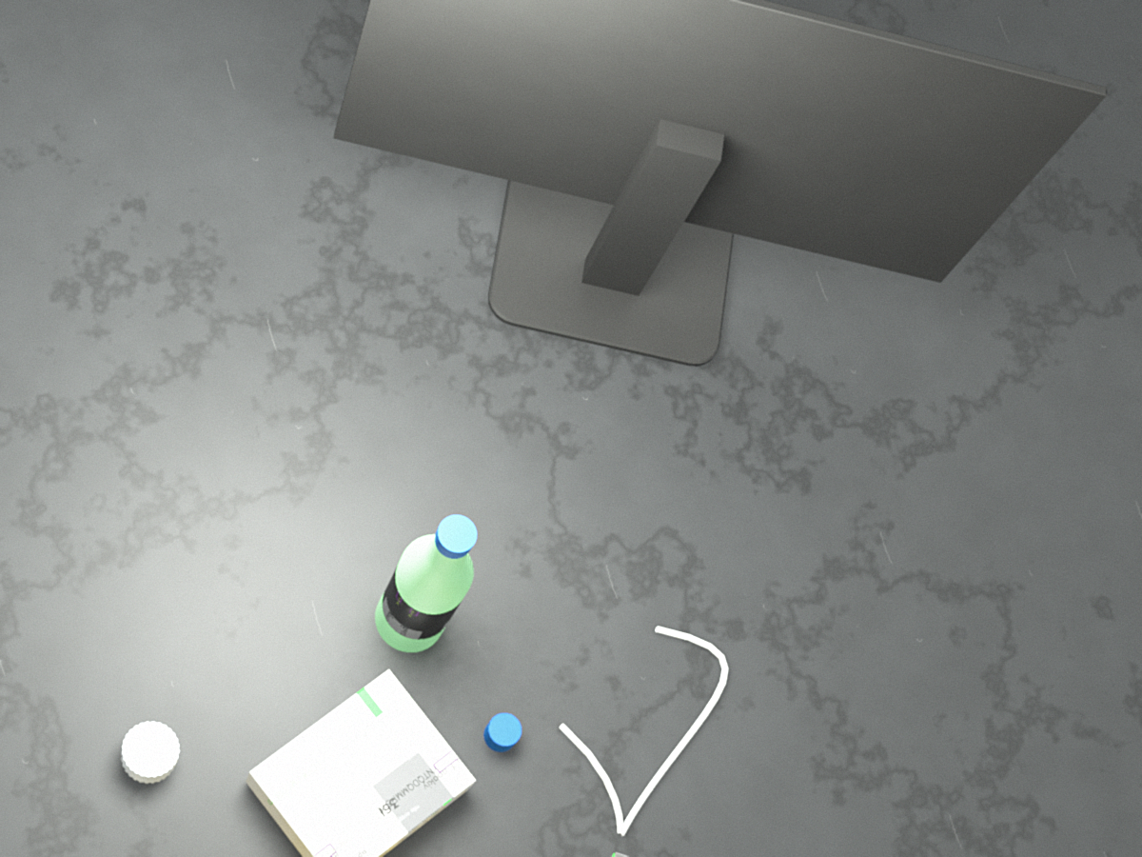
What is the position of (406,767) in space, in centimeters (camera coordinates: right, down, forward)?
(-13.5, 27.9, 188.7)

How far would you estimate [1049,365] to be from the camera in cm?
220.7

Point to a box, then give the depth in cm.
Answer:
[361,776], 187.6 cm

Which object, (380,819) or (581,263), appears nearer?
(380,819)

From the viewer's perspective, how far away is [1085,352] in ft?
7.288

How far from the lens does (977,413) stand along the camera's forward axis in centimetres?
217.0

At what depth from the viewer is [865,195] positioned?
195.0 cm

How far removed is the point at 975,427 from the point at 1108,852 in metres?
0.410

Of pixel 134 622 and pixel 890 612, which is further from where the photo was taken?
pixel 890 612

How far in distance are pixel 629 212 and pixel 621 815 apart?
1.691ft

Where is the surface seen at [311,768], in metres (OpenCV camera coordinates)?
(-0.211, 0.277, 1.869)

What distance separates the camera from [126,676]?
1.899 m

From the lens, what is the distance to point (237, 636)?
6.341 feet

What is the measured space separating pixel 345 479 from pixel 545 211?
1.073 feet

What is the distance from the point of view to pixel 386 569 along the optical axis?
198.3 centimetres

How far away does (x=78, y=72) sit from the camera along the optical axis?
2.089 meters

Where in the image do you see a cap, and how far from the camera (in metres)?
[149, 752], 1.856 metres

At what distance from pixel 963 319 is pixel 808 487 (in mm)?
247

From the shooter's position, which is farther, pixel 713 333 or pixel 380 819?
pixel 713 333
